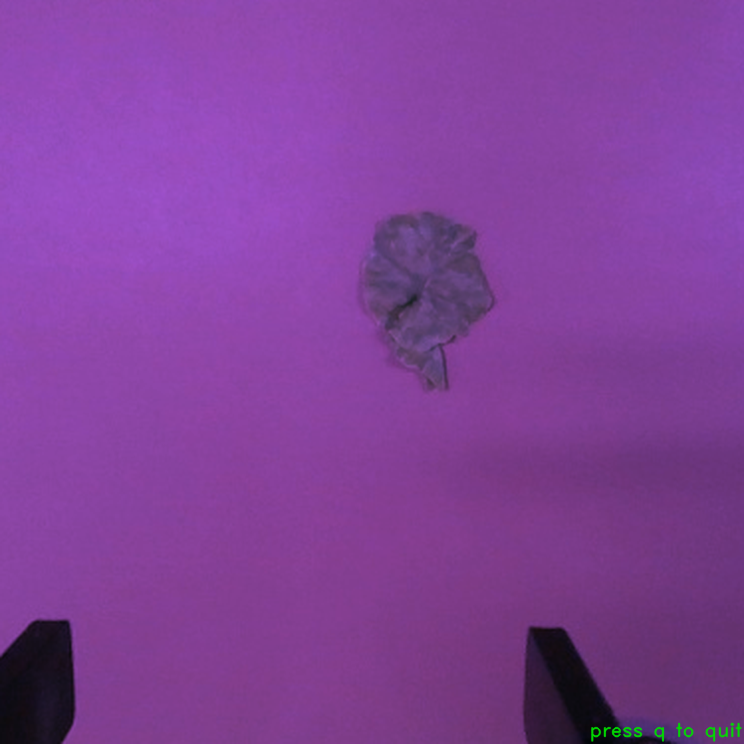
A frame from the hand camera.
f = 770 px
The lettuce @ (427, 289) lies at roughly sixty-four centimetres from the camera.
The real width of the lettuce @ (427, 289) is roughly eleven centimetres.
